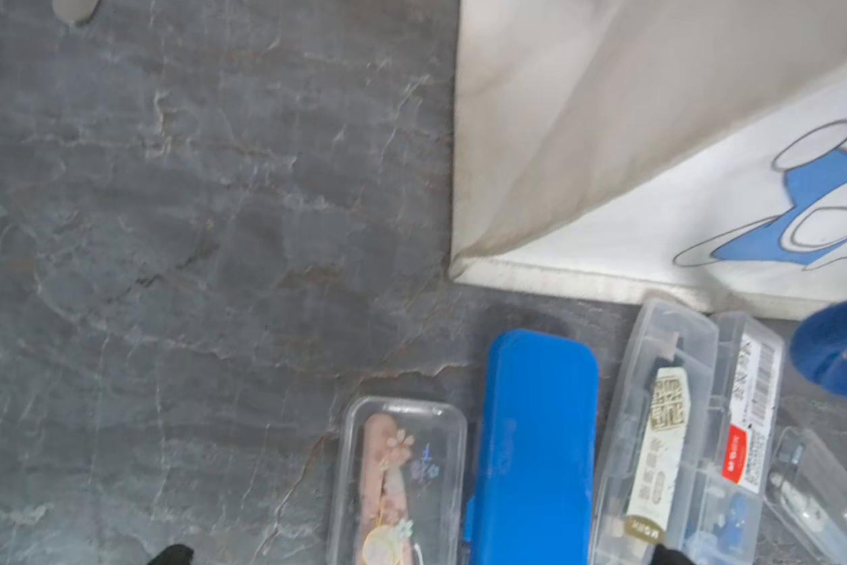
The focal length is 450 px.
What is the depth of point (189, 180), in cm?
15.8
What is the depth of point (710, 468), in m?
0.207
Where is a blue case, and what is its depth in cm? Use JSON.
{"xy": [529, 505], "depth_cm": 17.3}
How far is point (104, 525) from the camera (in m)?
0.139
